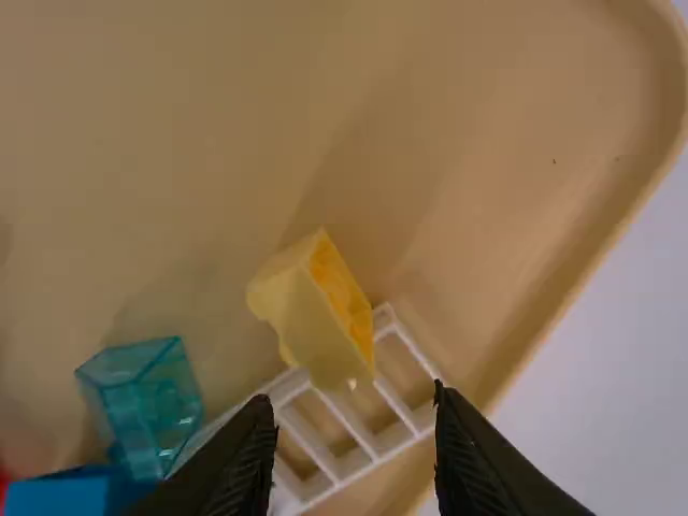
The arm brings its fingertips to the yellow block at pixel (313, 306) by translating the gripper 0.4 inches left, 1.0 inches up and 0.3 inches forward.
